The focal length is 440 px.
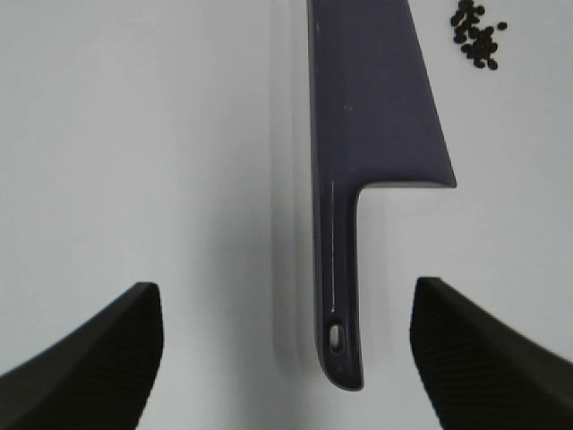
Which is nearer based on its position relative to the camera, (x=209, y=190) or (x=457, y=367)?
(x=457, y=367)

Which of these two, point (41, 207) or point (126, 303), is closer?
point (126, 303)

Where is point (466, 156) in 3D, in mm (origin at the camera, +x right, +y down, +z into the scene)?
(150, -32, 368)

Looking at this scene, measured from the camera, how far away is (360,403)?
0.32 metres

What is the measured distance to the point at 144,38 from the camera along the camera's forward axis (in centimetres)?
34.8

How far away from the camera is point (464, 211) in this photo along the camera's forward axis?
359 millimetres

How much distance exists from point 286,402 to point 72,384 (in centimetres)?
26.8

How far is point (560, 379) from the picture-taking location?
72 millimetres

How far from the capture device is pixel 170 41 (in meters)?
0.35

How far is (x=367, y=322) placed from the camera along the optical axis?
1.087 ft

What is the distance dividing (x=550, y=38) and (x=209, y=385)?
0.41m

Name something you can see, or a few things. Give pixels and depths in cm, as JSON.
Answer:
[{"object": "dustpan", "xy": [376, 107], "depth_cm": 36.3}]

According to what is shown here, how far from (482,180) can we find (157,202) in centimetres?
26.0

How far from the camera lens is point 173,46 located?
0.35 m

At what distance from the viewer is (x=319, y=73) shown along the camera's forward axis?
0.36m

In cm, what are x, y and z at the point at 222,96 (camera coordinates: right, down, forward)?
(-4.9, -7.8, 34.8)

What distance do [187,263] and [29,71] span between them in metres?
0.18

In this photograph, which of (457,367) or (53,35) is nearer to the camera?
(457,367)
